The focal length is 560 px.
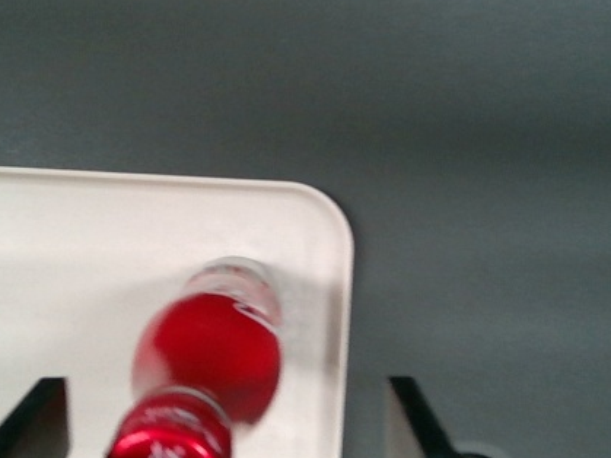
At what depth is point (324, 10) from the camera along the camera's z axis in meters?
0.30

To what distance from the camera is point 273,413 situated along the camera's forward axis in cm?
30.9

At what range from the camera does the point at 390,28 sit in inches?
12.01

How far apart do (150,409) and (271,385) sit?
69 millimetres

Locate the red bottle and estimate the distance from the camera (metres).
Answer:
(207,358), 0.178 metres

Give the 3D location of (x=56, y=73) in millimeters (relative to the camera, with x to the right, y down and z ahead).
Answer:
(-135, -84, 290)

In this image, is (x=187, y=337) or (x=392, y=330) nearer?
(x=187, y=337)

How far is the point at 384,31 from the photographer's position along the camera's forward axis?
12.00 inches

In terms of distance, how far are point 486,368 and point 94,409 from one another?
0.21 m

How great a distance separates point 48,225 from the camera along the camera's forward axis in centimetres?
29.4

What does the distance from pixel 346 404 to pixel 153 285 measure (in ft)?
0.40

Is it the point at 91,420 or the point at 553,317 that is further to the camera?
the point at 553,317

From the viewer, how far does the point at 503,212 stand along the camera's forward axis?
12.43 inches

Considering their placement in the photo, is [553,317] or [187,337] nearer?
[187,337]

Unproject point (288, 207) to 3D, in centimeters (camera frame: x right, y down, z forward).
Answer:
(-1.0, -1.2, 30.5)

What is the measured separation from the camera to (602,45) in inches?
12.44

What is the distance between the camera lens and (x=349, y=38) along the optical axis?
303 millimetres

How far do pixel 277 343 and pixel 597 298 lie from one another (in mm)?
206
